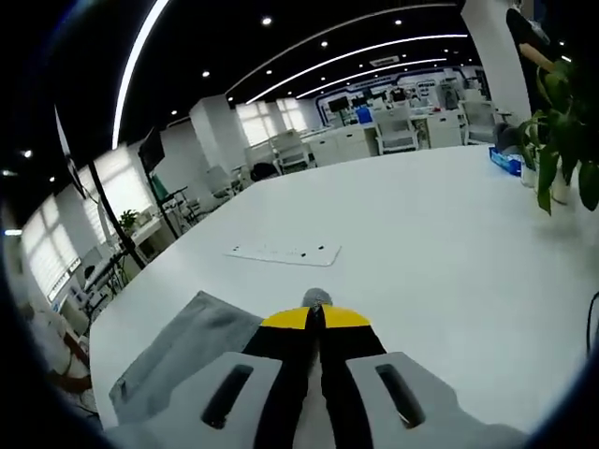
Tell me: point (346, 92) or point (169, 135), which is nearer the camera? point (169, 135)
Tell me: the flat white plate near (285, 253) or the table near (421, 253), which is nearer the camera? the table
The towel near (182, 361) vs point (214, 249): is the first one farther from the camera? nope
distance camera point (327, 159)
Say it as you would aloud. two hundred sixty-six centimetres
